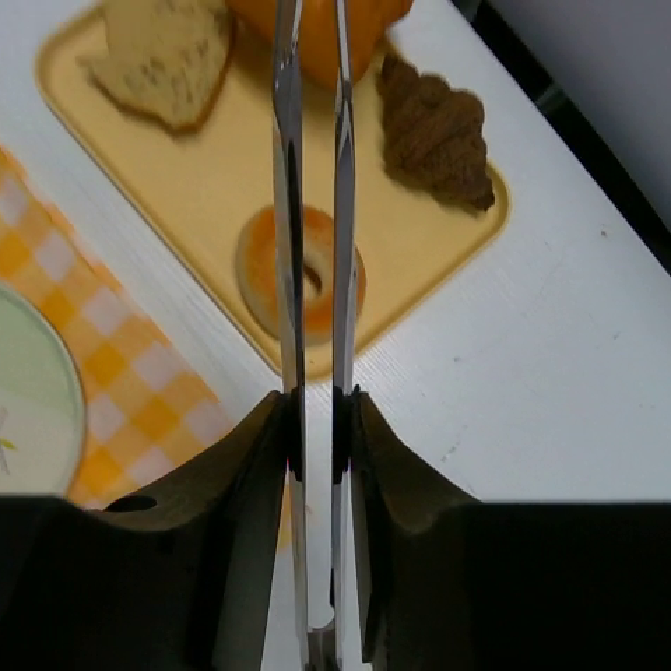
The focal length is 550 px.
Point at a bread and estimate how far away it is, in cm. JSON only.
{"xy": [164, 69], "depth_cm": 36.5}
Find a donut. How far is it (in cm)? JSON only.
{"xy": [256, 250], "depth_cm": 35.5}
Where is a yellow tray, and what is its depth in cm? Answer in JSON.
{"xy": [197, 185], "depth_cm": 38.8}
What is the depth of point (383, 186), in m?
0.404
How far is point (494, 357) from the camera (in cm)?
41.1
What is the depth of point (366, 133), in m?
0.404
